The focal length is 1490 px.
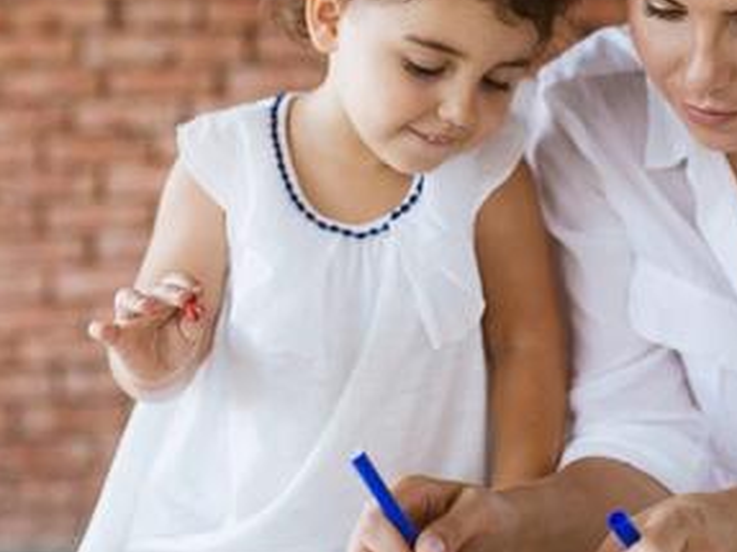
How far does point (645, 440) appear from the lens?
1.46 metres

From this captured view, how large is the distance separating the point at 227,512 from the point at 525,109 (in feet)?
1.80

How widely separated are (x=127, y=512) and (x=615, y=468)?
56 cm

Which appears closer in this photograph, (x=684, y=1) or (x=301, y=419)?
(x=684, y=1)

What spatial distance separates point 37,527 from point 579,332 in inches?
125

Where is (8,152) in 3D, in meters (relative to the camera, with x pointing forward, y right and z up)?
(4.38, -1.04, 0.36)

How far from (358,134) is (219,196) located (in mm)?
164

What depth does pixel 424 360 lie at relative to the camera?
5.24 ft

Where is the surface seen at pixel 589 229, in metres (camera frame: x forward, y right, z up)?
(1.57, 0.23, 0.05)

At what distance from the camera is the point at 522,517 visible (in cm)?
122

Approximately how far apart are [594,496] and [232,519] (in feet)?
1.48

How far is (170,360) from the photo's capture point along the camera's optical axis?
147cm

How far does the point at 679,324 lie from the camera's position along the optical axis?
151 centimetres

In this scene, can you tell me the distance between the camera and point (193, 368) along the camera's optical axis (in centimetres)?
159

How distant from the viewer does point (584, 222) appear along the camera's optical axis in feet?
5.16

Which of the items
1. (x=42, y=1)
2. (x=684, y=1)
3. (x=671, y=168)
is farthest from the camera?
(x=42, y=1)

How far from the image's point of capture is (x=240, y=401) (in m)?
1.62

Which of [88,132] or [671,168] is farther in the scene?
[88,132]

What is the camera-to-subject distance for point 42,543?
14.4 feet

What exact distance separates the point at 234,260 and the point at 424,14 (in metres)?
0.37

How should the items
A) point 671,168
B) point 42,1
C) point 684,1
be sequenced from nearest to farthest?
1. point 684,1
2. point 671,168
3. point 42,1

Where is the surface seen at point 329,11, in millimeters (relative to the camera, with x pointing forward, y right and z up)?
(1538, -40, 275)

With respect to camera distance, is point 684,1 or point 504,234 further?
point 504,234
